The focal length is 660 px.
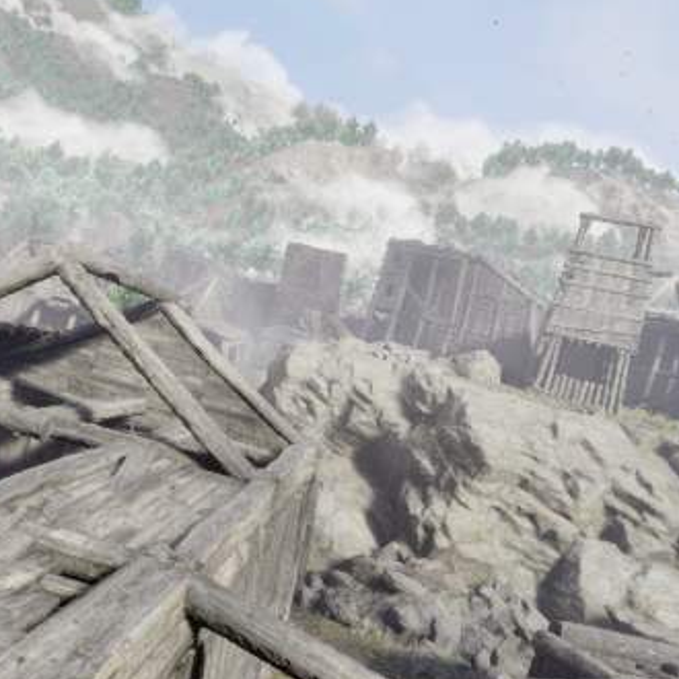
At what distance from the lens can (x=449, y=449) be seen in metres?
22.5

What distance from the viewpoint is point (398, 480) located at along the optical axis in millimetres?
23700

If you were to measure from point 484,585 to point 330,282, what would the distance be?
155 feet

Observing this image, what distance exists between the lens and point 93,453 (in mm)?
9943

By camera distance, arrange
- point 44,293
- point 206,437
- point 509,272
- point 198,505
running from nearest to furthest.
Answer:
1. point 198,505
2. point 206,437
3. point 44,293
4. point 509,272

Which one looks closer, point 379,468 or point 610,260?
point 379,468

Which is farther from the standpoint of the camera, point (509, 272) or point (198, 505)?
point (509, 272)

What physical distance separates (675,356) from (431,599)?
2440 cm

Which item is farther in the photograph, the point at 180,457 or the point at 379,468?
the point at 379,468

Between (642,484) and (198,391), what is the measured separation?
15.0m

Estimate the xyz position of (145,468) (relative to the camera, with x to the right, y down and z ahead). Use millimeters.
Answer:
(-3028, 2002, 9888)

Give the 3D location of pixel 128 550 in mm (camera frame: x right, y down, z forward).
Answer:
(-2216, 2211, 6656)

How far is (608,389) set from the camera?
2972cm

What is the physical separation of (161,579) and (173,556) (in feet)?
2.21

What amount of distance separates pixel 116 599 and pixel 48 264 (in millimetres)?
7655

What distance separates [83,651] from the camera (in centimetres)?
482

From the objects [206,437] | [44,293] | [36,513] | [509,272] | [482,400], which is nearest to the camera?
[36,513]

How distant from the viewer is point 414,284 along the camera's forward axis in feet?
179

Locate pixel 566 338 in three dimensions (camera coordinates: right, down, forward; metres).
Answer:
(10.16, 0.01, 31.18)

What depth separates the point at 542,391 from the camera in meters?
30.2

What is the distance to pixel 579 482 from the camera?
72.3ft

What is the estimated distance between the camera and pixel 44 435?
1142 cm

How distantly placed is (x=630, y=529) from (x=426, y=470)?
646 centimetres
